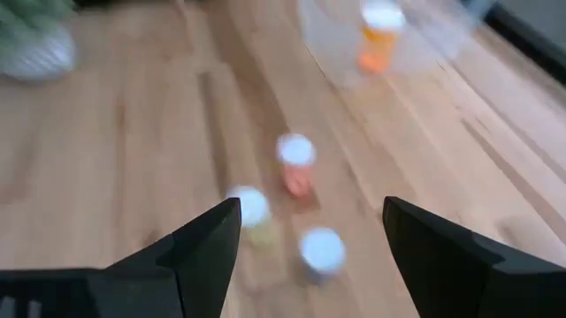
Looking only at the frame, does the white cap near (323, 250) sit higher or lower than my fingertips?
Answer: lower
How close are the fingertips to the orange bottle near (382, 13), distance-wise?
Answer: 27.4 centimeters
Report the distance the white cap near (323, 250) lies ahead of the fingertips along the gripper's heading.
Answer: 5.0 centimeters
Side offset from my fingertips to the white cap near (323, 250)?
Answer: right: 0.9 centimeters
